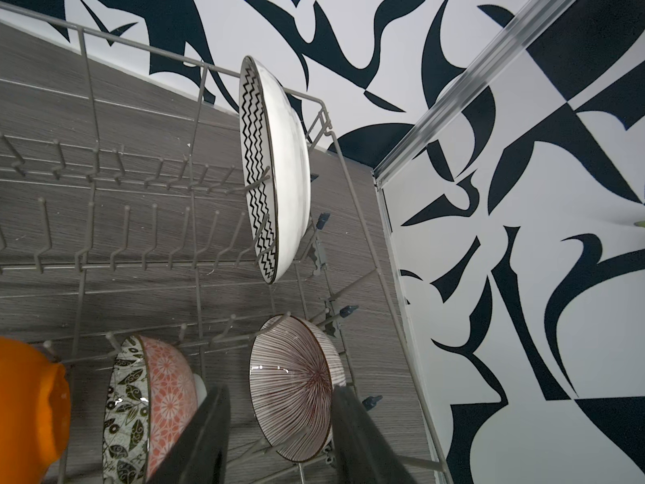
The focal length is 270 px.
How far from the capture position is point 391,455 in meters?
0.07

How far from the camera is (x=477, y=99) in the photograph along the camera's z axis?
1.773ft

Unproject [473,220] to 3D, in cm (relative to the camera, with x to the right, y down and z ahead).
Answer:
(24.8, -3.3, 49.7)

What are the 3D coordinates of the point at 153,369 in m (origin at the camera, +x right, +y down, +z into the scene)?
(-0.115, 0.081, 0.169)

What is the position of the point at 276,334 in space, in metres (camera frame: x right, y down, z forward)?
(-0.049, 0.087, 0.268)

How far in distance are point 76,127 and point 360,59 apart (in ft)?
1.51

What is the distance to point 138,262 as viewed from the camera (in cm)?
29.8

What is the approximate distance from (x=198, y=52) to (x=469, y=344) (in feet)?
2.07

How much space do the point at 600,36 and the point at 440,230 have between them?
301 millimetres

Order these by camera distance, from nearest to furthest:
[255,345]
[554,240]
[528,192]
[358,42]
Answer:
1. [255,345]
2. [554,240]
3. [528,192]
4. [358,42]

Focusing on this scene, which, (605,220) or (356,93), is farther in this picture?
(356,93)

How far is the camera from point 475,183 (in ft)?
1.67

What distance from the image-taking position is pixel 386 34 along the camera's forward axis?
47.0 centimetres

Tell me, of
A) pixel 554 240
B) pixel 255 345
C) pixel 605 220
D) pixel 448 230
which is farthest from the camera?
pixel 448 230

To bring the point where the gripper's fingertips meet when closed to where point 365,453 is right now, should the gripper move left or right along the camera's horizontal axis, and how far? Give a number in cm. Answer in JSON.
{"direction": "right", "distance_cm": 2.2}

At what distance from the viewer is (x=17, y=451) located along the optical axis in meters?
0.12

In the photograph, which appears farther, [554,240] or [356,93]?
[356,93]

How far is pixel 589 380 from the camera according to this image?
0.34 metres

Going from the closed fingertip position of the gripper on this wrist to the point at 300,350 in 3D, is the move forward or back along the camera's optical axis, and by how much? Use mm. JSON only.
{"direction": "forward", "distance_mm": 163}

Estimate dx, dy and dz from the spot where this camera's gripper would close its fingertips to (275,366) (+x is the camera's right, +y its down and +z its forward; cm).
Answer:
(-3.8, 6.9, 18.2)

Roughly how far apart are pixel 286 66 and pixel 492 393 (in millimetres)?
583

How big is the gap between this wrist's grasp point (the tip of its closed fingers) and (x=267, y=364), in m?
0.20

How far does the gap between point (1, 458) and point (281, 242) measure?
0.19m

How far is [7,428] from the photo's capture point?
119 millimetres

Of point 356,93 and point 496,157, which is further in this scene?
point 356,93

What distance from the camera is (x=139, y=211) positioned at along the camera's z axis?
0.33 meters

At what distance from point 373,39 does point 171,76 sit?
14.03 inches
